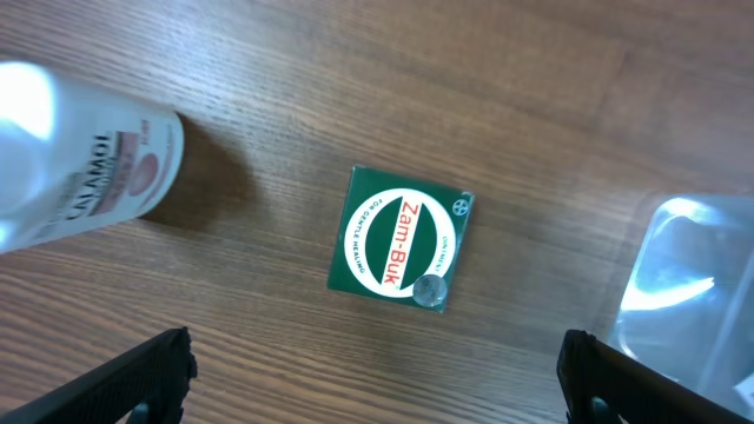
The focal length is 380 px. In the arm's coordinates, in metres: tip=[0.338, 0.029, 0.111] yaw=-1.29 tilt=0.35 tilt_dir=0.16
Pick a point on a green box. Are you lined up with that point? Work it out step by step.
Green box: at (404, 222)
Spot straight below the gripper: (367, 260)
Offset right in the picture ≈ 0.019 m
Offset up in the picture ≈ 0.019 m
Picture right, in the arm's axes = (cos(yaw), sin(yaw)) = (cos(-1.29), sin(-1.29)) = (0.277, -0.961)
Picture up, in the arm's axes = (-sin(yaw), cos(yaw)) = (0.961, 0.277)
Move = offset right · picture right + offset up · picture up = 0.019 · (0.277, -0.961) + 0.019 · (0.961, 0.277) = (0.024, -0.013) m
Target = tip + move = (0.338, 0.029) + (0.024, -0.013) = (0.362, 0.016) m
Distance to move = √(0.024² + (-0.013)²) = 0.027 m
Lined up (within 0.02 m)? 0.027 ≥ 0.02, so no
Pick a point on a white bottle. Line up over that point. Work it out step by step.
White bottle: at (92, 141)
Spot straight below the gripper: (367, 260)
Offset right in the picture ≈ -0.093 m
Offset up in the picture ≈ 0.053 m
Picture right, in the arm's axes = (cos(yaw), sin(yaw)) = (cos(-1.29), sin(-1.29)) = (0.277, -0.961)
Picture up, in the arm's axes = (-sin(yaw), cos(yaw)) = (0.961, 0.277)
Move = offset right · picture right + offset up · picture up = -0.093 · (0.277, -0.961) + 0.053 · (0.961, 0.277) = (0.025, 0.104) m
Target = tip + move = (0.338, 0.029) + (0.025, 0.104) = (0.363, 0.133) m
Distance to move = √(0.025² + 0.104²) = 0.107 m
Lined up before the move (within 0.02 m)? 0.107 ≥ 0.02, so no
